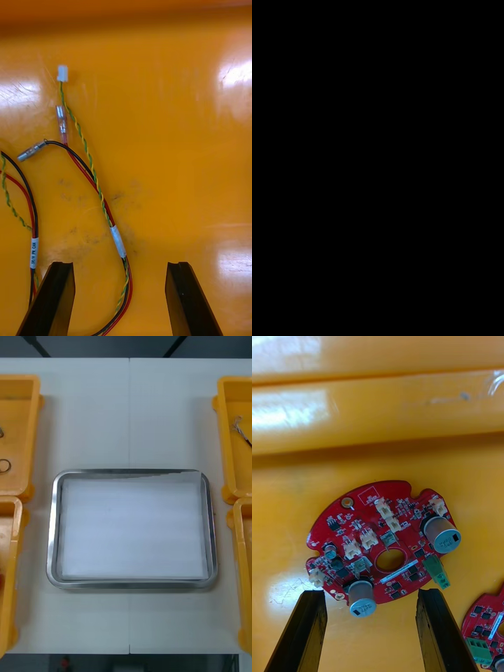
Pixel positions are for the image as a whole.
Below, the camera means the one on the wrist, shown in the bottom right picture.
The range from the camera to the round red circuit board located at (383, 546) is 124mm.
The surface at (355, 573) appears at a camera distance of 127mm.
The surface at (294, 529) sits 125mm from the camera.
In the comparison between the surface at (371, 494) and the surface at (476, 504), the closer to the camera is the surface at (371, 494).
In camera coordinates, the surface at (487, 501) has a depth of 132mm.
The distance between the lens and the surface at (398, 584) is 141mm.
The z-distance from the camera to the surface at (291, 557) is 131mm.
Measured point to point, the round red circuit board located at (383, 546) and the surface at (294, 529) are 55mm apart.
